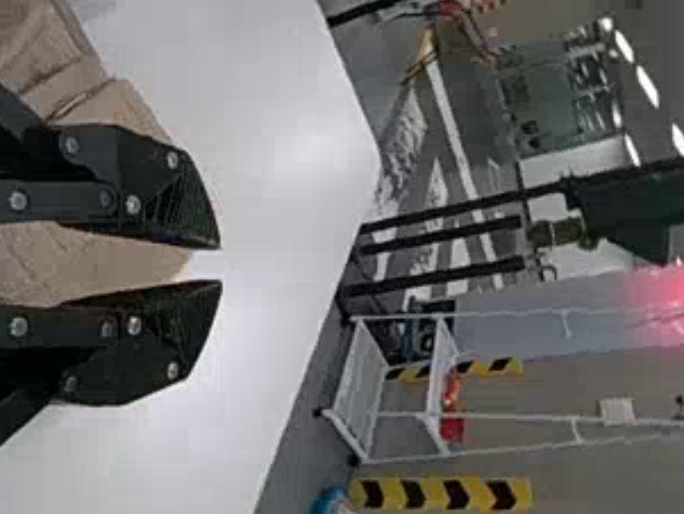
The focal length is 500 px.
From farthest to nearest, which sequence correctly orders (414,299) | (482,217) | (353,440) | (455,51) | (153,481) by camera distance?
(482,217)
(455,51)
(414,299)
(353,440)
(153,481)

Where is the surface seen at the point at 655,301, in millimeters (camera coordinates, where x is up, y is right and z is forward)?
(-219, 1546, 2285)

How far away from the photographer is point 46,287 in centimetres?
29.1

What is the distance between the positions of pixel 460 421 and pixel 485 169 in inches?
237.44

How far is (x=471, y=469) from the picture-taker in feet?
6.642

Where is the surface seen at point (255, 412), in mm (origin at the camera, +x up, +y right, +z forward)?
(-151, -82, 486)

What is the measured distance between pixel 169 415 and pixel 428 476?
1945mm

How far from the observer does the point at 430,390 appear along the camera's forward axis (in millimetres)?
1970

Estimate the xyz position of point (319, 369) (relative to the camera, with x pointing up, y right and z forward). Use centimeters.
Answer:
(-49.4, -9.4, 217.8)

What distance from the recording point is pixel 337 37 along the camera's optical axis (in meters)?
2.994

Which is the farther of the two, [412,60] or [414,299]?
[412,60]

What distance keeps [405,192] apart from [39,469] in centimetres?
353.5

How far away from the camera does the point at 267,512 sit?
1710mm

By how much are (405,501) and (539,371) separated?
0.853 metres

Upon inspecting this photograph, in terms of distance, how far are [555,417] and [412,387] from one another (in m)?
0.926

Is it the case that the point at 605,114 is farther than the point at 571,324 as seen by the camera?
Yes

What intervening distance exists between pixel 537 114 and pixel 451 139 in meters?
5.610

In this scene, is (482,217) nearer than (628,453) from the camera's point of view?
No

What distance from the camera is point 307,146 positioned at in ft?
2.226

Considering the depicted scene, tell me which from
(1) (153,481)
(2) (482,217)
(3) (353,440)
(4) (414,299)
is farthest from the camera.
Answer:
(2) (482,217)

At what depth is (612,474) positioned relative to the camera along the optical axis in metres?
1.763

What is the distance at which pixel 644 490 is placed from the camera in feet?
5.516

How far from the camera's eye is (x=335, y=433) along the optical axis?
220.8 cm
